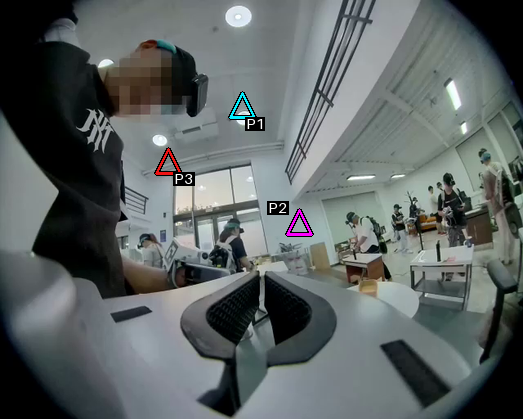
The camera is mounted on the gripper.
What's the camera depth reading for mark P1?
~10.8 ft
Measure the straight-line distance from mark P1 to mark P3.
~11.8 ft
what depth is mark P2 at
~13.9 ft
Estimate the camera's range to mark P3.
~13.6 ft
